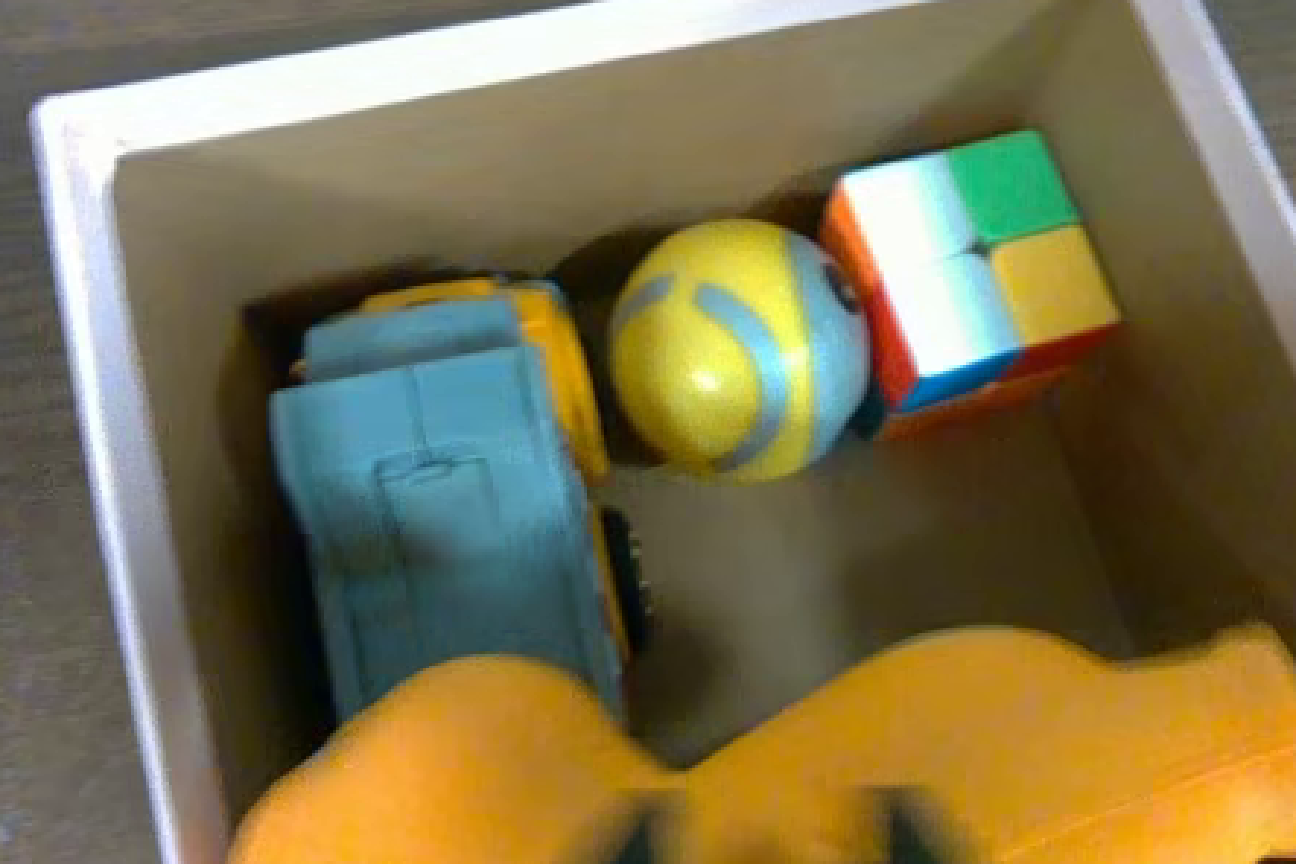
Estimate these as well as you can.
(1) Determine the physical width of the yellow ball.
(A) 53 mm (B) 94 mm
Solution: A
